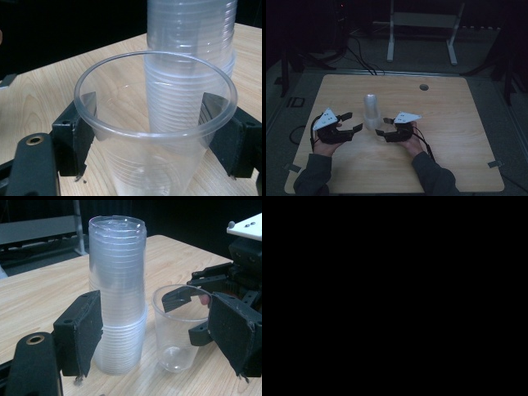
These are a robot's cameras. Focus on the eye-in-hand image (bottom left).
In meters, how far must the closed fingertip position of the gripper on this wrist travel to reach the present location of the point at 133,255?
0.061

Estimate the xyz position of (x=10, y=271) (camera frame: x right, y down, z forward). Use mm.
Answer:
(-1032, -228, 1562)

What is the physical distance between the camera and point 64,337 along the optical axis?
71 mm

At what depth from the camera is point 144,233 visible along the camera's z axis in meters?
0.155

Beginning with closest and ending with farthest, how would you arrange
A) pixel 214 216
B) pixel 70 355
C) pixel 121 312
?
pixel 70 355 → pixel 121 312 → pixel 214 216

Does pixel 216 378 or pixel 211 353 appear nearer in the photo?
pixel 216 378

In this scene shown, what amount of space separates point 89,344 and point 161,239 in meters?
0.667

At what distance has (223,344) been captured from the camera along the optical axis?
0.278ft

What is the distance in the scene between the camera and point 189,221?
1.255 metres

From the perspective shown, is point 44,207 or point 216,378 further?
point 44,207

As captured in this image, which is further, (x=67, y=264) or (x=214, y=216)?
(x=214, y=216)

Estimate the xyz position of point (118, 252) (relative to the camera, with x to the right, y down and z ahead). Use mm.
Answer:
(-10, -38, 148)

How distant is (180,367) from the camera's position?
220 millimetres

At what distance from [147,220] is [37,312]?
141.4 centimetres

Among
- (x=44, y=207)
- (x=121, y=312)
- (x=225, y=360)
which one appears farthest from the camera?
(x=44, y=207)

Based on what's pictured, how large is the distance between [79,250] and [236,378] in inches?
73.76

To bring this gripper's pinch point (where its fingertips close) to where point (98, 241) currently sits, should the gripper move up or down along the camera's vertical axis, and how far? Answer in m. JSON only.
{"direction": "up", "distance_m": 0.055}

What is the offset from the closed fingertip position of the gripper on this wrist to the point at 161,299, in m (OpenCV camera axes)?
(0.024, -0.005, 0.109)

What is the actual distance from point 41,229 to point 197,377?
5.602 ft

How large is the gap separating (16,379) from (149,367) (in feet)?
0.714

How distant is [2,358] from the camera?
25.1 centimetres

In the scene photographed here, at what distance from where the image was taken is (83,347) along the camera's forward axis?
0.077m

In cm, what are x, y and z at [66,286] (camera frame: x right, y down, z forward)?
(-14.1, -2.6, 39.9)

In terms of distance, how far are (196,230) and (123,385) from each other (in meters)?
1.269

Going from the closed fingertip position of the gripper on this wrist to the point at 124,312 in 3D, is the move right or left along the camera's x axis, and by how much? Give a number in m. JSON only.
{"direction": "left", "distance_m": 0.022}

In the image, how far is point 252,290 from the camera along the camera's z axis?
7.46 inches

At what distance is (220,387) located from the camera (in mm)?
228
